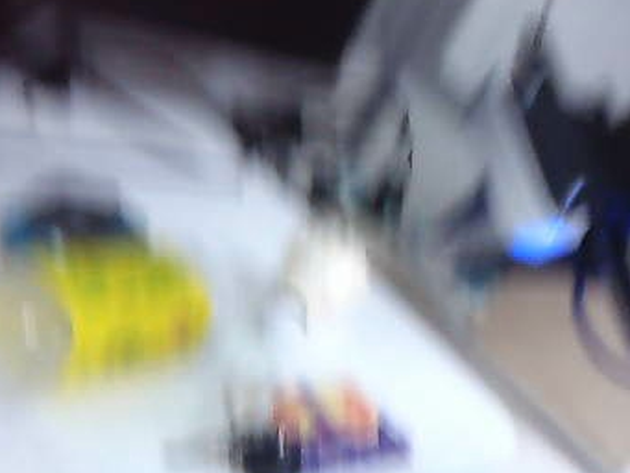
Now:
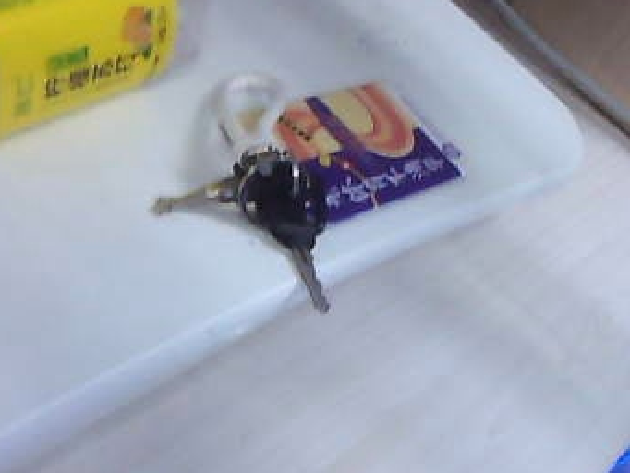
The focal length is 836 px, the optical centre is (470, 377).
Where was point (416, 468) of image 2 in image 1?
out of view
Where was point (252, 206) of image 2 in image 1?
[240, 458]
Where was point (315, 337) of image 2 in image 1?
out of view
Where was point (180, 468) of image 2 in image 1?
out of view
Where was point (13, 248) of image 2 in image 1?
[54, 471]
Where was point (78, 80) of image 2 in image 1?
[131, 353]
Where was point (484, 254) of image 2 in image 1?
out of view
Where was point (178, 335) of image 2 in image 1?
out of view
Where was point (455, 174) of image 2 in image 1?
[408, 451]
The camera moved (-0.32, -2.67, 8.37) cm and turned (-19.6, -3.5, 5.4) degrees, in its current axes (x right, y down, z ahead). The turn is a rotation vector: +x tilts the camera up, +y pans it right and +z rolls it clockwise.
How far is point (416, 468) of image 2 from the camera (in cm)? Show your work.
Match in image 1: out of view, so can't triangulate
Depth by eye ~ 38.2 cm
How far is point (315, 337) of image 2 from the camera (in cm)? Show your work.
Match in image 1: out of view, so can't triangulate
Depth by eye ~ 40.0 cm
